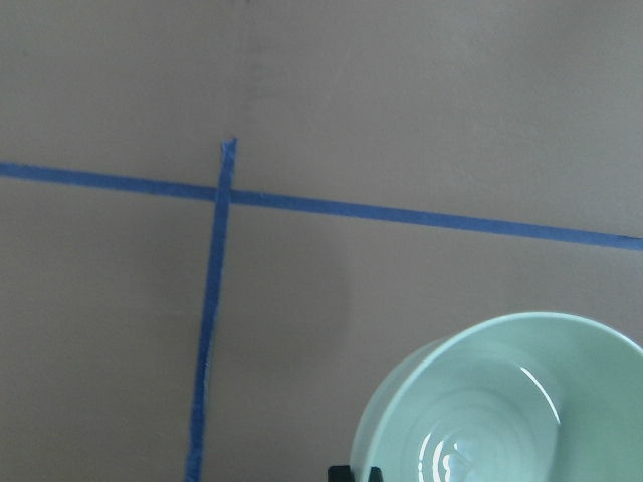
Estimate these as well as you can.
Operator: For this image, determine the depth of the surface at x=11, y=103. Give it in m. No need to be exact.
Robot: The depth is 0.31 m.
Operator: Looking at this photo, what's the depth of the surface at x=437, y=114 in m? No need to be exact.
Robot: The depth is 0.35 m.
Operator: Estimate the real-world distance between the surface at x=437, y=114 and the surface at x=11, y=103. Give it in m. No need to be exact.
Robot: Close to 0.30 m.
Operator: From the camera, how far is the surface at x=297, y=102 in m? No need to be exact.
Robot: I'd estimate 0.34 m.
Operator: what depth is the surface at x=103, y=371 at
Give it in m. No need to be exact.
Robot: Around 0.29 m.
Operator: Along the viewing direction, how far away is the surface at x=453, y=194 in m? No need to be exact.
Robot: About 0.34 m.
Operator: How far are the surface at x=453, y=194 and the surface at x=308, y=416 from each other in m? No need to be exact.
Robot: approx 0.19 m
